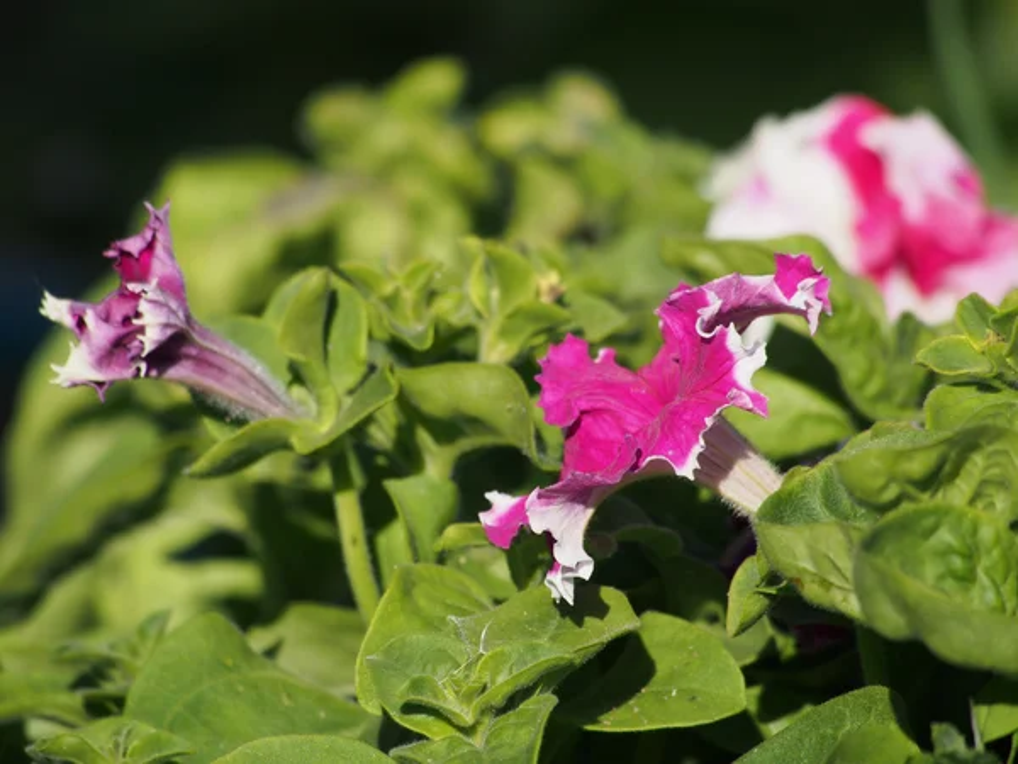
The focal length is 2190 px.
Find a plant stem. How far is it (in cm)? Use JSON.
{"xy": [353, 537], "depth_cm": 34.1}
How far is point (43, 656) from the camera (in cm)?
38.0
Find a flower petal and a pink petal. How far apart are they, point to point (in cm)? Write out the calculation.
Flower petal: at (750, 299), depth ≈ 30.2 cm
Pink petal: at (99, 340), depth ≈ 32.2 cm
Gap in the image plane ≈ 9.4 cm
Depth gap = 32.2 - 30.2 = 2.0 cm
Distance = √(gap in the image plane² + depth gap²) = √(9.4² + 2.0²) = 9.6 cm
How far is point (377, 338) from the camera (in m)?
0.348
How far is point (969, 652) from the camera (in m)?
0.268
